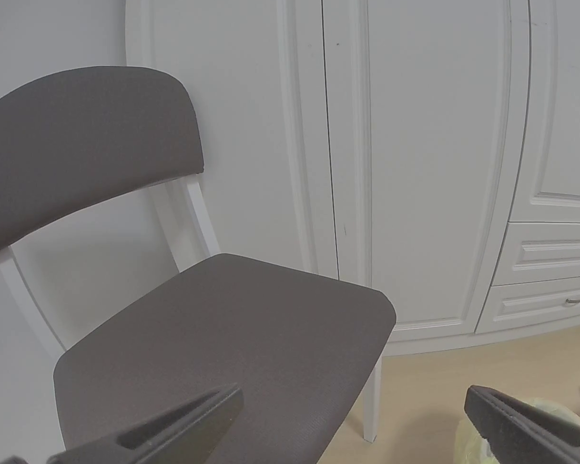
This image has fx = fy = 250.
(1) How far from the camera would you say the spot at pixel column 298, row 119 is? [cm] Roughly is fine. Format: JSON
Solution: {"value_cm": 43}
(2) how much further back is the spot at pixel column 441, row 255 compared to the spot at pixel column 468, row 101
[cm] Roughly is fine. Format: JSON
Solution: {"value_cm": 13}
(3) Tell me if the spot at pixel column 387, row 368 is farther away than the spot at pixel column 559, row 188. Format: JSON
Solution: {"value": true}
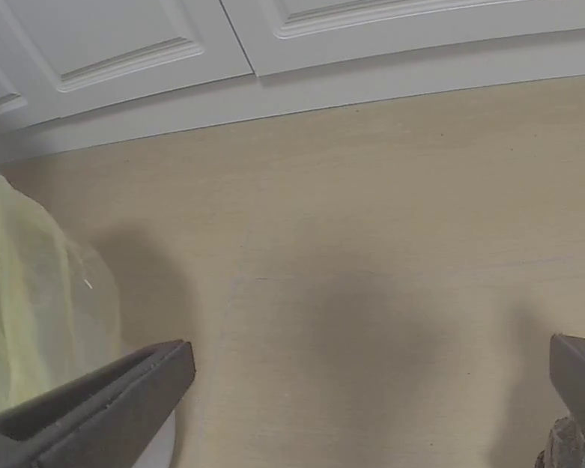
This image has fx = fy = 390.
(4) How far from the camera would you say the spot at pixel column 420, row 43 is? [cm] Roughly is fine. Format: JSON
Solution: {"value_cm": 40}
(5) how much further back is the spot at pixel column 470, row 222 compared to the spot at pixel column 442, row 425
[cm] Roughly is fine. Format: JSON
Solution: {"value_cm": 8}
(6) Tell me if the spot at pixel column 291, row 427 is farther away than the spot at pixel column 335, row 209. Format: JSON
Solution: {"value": false}
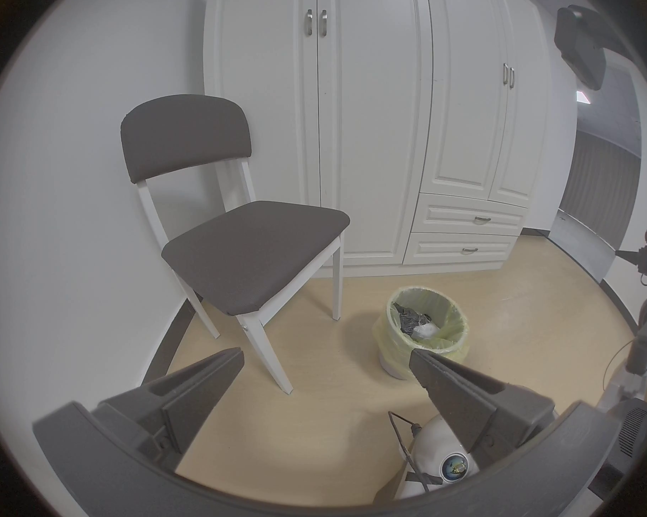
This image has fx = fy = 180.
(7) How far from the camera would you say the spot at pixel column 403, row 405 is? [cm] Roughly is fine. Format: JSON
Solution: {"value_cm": 43}
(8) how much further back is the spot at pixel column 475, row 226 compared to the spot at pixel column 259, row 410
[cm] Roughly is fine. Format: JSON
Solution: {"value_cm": 31}
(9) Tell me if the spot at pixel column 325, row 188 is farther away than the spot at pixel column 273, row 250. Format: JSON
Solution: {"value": true}
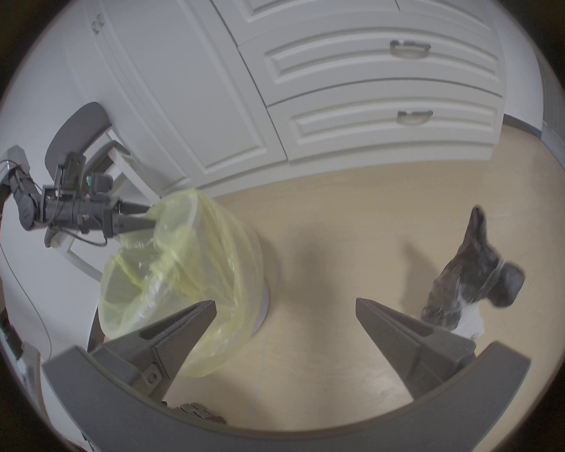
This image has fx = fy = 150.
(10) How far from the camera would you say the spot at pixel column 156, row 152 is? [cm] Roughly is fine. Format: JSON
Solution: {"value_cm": 51}
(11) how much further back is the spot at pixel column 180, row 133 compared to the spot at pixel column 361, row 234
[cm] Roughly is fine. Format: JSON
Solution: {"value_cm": 11}
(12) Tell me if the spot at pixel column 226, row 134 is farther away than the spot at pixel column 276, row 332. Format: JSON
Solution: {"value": true}
